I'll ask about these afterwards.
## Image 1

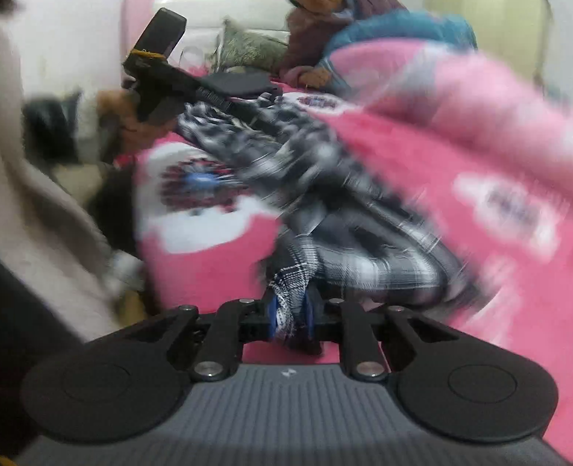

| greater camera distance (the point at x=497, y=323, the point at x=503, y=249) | The point at x=503, y=249 |
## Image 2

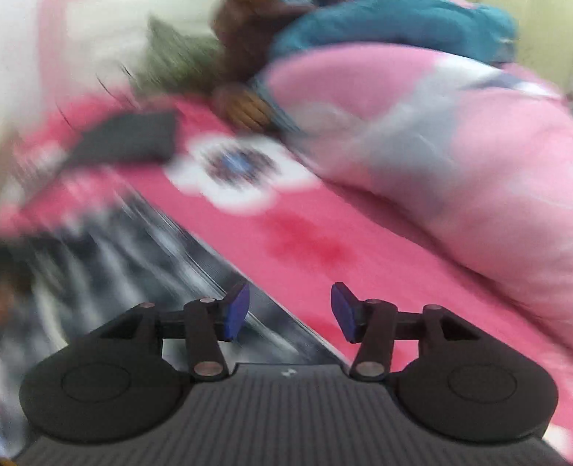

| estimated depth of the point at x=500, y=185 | 23 centimeters |
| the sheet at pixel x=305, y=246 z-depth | 35 centimeters |
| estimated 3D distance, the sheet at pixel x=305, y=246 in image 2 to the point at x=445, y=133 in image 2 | 22 centimeters |
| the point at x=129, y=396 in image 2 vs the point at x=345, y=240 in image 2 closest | The point at x=129, y=396 in image 2 |
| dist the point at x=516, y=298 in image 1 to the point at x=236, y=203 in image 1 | 32 centimeters |
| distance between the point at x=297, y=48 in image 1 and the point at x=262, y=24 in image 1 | 49 centimeters |
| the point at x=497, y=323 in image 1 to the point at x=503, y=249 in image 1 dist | 13 centimeters |
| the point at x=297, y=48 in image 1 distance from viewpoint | 86 centimeters |
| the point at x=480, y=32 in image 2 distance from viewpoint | 28 centimeters |
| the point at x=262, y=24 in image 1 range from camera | 111 centimeters |
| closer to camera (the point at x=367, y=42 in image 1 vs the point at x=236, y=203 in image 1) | The point at x=236, y=203 in image 1 |
